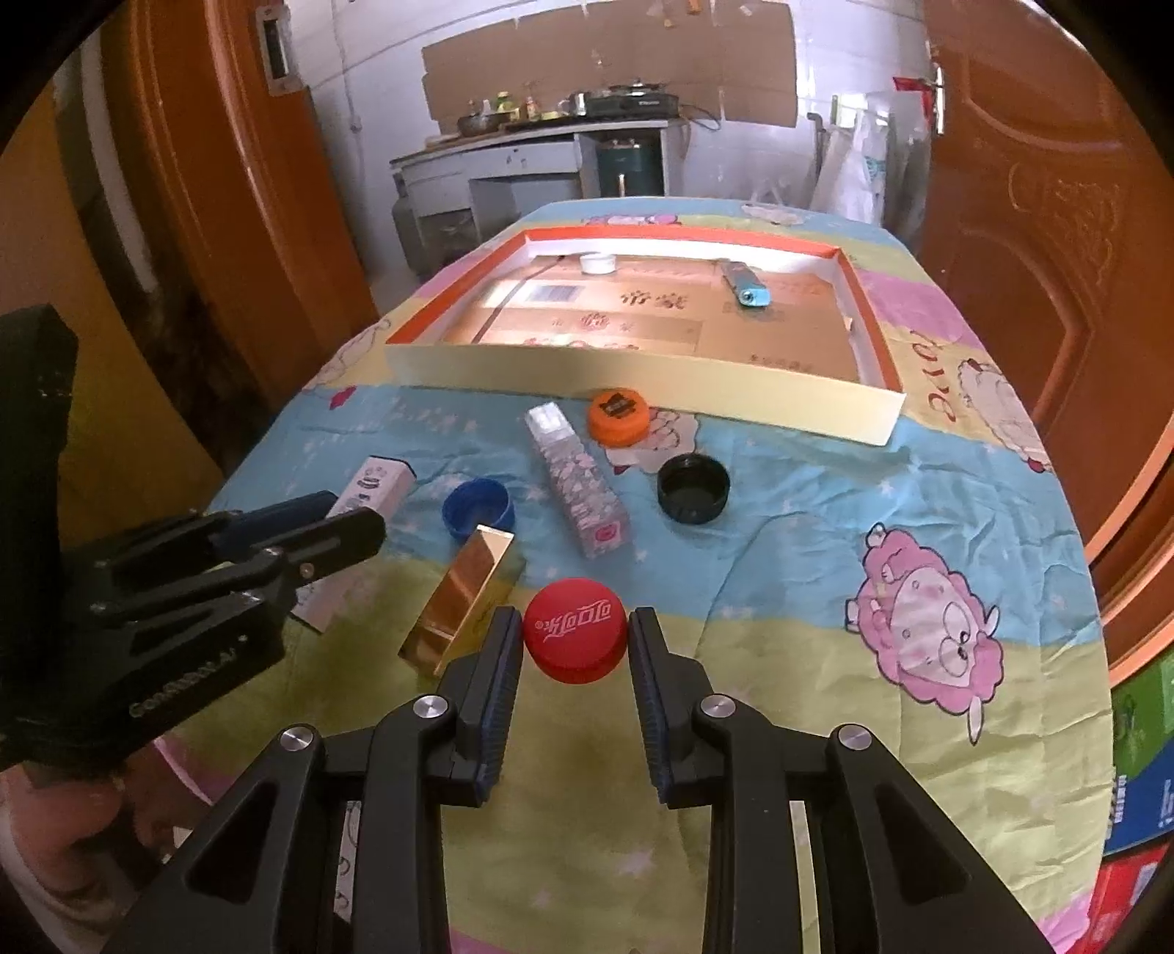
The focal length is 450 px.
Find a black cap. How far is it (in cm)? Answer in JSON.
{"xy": [690, 481], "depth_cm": 18.5}
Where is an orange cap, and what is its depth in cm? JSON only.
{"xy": [617, 415], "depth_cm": 21.3}
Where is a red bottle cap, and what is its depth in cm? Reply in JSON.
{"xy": [572, 624], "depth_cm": 12.1}
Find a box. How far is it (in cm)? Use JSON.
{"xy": [381, 485], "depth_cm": 16.9}
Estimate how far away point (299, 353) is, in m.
0.306
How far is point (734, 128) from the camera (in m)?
1.375
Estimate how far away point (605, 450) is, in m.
0.211
